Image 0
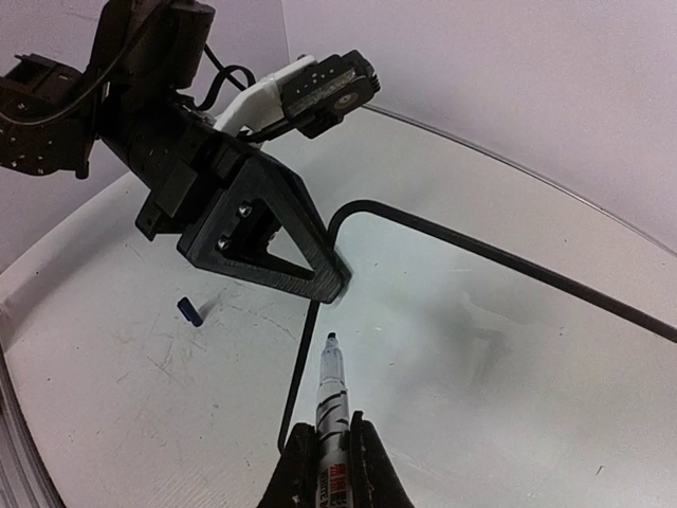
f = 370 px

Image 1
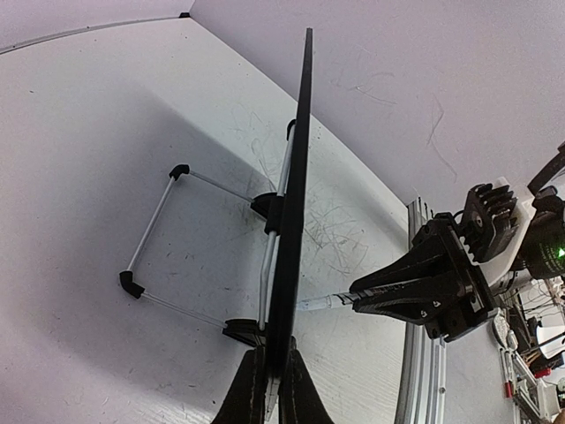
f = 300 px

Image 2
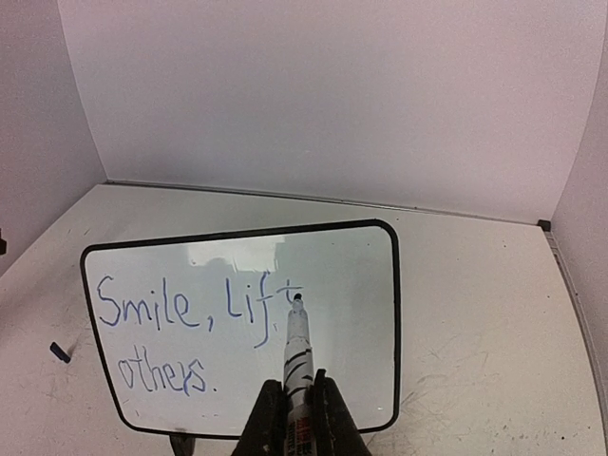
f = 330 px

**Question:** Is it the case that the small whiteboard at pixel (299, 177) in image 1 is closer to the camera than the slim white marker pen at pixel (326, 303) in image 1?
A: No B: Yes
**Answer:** B

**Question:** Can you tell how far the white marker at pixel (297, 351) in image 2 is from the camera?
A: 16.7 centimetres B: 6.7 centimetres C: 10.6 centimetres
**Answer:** C

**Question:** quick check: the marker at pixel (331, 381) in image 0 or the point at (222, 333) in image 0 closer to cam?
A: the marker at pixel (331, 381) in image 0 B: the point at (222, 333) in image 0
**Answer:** A

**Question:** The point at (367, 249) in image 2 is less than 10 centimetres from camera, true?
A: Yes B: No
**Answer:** B

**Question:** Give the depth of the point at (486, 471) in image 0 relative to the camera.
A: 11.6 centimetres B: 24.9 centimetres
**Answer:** B

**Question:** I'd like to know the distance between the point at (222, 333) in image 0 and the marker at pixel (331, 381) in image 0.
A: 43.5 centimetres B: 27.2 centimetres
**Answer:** B

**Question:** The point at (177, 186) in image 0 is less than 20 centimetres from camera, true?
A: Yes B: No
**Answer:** A

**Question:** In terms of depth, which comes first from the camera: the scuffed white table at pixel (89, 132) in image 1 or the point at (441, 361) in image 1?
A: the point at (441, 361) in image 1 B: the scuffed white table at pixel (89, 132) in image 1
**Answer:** B

